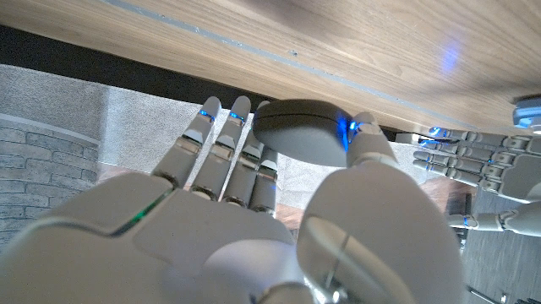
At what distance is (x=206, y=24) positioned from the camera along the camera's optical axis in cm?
25.5

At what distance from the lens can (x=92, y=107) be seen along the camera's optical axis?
0.401 m

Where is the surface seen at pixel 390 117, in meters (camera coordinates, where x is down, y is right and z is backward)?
(-0.111, 0.384, -0.580)

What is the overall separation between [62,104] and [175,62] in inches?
9.49

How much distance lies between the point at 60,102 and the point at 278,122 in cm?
51.5

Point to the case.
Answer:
(301, 127)

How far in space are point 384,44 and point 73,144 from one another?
590mm

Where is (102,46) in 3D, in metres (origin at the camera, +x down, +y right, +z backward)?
(-0.216, -0.349, -0.398)

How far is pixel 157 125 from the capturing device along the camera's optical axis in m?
0.444

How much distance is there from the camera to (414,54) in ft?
0.788

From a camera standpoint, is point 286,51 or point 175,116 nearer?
point 286,51

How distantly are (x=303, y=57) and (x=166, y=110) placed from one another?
1.102 ft

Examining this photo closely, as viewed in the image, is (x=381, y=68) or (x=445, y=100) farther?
(x=445, y=100)

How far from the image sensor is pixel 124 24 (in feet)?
0.961

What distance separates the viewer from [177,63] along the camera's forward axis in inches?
16.64

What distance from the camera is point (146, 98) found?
0.430 meters

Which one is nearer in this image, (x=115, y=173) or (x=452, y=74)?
(x=452, y=74)

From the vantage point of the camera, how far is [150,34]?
309mm
